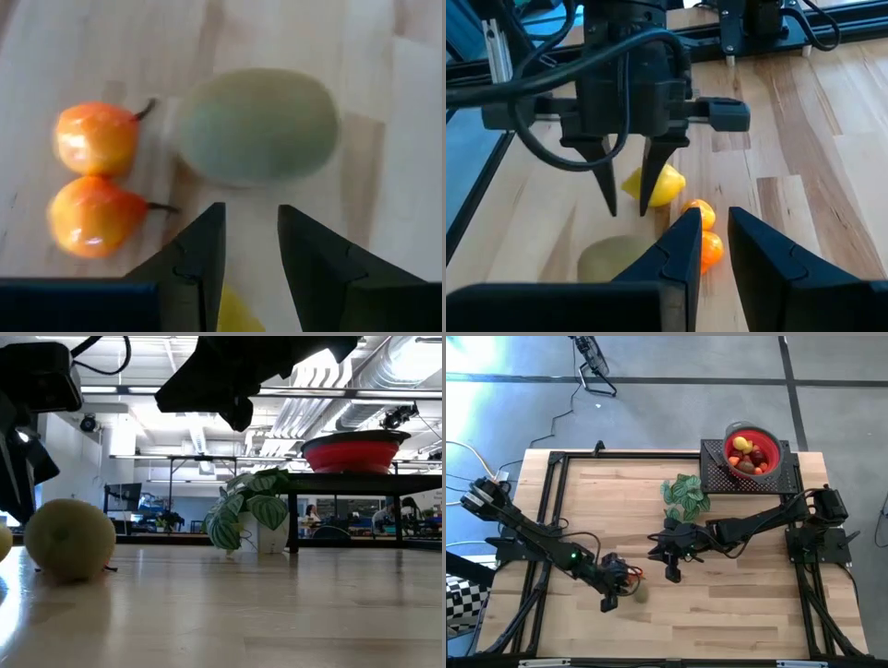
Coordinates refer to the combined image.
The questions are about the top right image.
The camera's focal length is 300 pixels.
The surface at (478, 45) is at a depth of 253.4 centimetres.
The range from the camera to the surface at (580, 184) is 34.6 centimetres.
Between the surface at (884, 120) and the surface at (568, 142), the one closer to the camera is the surface at (568, 142).
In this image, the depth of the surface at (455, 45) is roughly 238.9 centimetres.
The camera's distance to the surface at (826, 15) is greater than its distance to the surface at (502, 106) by 20.0 centimetres.
